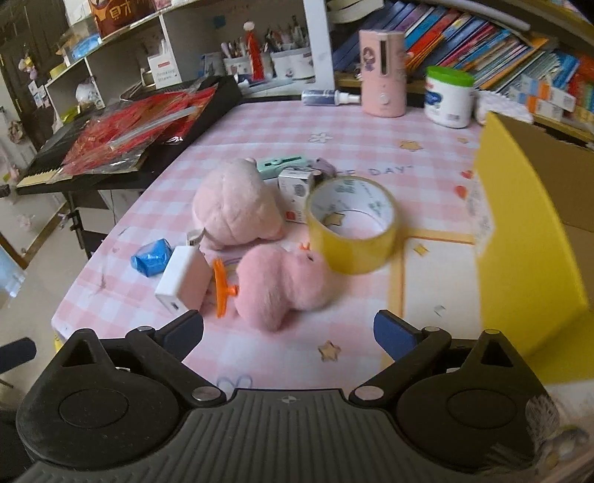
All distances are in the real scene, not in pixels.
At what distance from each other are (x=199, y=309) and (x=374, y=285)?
15.1 centimetres

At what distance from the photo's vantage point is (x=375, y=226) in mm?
271

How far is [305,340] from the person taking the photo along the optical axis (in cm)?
20.4

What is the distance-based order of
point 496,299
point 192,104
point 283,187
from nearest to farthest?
point 496,299
point 283,187
point 192,104

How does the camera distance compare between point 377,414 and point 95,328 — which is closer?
point 377,414

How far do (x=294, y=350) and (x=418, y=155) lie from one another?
0.313 meters

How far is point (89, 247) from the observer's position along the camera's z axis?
1025 mm

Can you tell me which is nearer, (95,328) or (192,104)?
(95,328)

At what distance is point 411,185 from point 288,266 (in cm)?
20.5

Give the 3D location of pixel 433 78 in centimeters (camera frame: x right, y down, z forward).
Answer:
(24.9, -28.6, 36.0)

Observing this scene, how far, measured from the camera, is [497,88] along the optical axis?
415 millimetres

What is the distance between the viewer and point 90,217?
1727 mm

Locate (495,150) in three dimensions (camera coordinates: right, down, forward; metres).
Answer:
(0.179, -0.084, 0.179)

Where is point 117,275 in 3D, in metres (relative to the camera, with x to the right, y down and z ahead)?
(-0.196, 0.033, 0.278)

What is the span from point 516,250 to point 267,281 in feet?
0.588

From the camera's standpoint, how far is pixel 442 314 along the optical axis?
197mm

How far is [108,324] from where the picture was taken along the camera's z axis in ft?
0.768

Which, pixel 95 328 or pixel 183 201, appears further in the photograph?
pixel 183 201

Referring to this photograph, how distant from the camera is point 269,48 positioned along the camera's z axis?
623 millimetres

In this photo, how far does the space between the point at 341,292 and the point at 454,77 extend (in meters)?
0.407

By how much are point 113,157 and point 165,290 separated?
0.328 metres

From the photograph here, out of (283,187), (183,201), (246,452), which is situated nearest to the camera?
(246,452)

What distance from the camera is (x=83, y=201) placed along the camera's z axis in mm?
1810
